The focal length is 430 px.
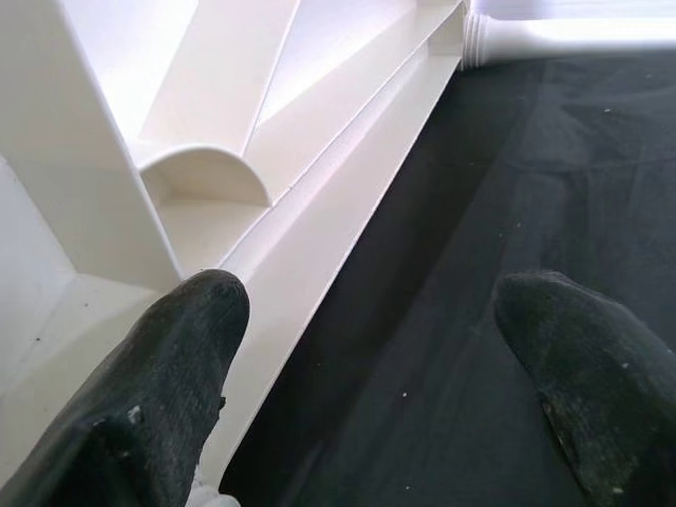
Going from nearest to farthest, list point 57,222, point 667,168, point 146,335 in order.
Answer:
point 146,335, point 57,222, point 667,168

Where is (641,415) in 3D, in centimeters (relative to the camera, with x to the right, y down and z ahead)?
(4.4, 2.5, 6.1)

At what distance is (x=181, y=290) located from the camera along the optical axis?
8.3 centimetres

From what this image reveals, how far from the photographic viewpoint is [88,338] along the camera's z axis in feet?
0.336

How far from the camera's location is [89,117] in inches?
2.93

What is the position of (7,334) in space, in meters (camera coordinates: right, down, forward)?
(-0.076, 0.021, 0.098)

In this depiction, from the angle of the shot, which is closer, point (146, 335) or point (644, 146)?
point (146, 335)

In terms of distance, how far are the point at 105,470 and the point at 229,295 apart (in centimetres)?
3.9

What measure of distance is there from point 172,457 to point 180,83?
3.94 inches

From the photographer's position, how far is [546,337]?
0.083 metres

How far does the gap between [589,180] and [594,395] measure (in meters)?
0.320

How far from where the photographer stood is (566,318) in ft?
0.254

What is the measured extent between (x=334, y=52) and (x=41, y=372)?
189 mm

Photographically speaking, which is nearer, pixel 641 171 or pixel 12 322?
pixel 12 322

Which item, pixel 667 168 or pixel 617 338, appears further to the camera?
pixel 667 168

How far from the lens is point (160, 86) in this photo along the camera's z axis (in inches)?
4.87

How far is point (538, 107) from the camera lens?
43.8cm

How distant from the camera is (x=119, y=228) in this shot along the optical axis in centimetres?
9.3

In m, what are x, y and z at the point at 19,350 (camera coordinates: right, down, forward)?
(-0.075, 0.025, 0.101)

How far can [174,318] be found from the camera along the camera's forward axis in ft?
0.236

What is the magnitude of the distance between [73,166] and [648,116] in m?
0.476

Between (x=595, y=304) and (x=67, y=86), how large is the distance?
0.098m

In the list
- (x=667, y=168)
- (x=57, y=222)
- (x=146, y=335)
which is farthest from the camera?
(x=667, y=168)
